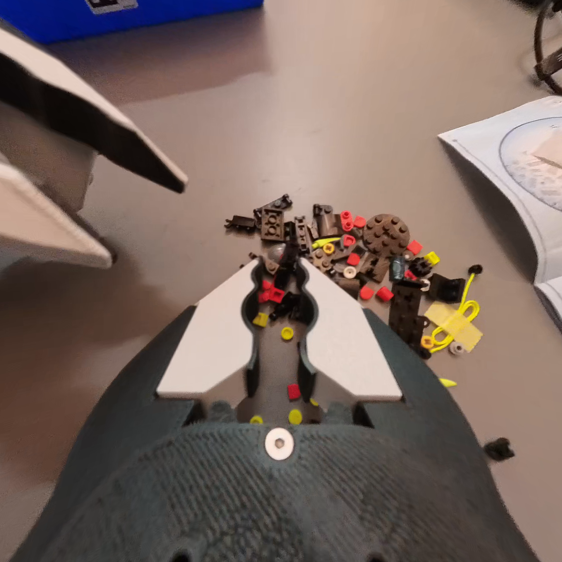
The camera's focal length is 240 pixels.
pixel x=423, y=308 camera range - 15.6 cm.
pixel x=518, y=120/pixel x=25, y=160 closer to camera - Pixel x=25, y=160.
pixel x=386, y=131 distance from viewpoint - 18.8 cm.
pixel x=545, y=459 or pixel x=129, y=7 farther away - Pixel x=129, y=7.
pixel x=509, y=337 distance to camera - 15.0 cm.
